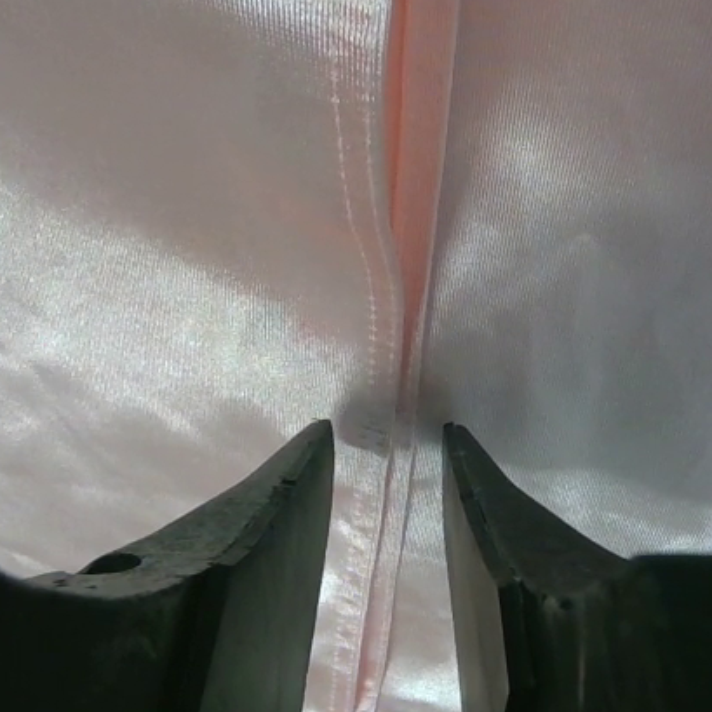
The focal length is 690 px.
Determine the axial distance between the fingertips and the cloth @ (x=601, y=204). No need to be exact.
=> 18 millimetres.
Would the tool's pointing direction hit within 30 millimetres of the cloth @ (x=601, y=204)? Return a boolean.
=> False
